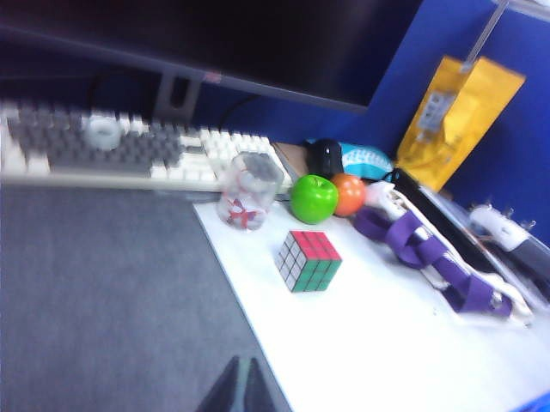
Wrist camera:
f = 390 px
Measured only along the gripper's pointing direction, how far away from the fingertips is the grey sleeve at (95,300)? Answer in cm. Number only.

20.9

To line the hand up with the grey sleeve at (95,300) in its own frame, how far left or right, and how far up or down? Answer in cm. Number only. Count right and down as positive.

-16.5, 17.2

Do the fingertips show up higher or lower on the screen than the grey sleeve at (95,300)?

lower

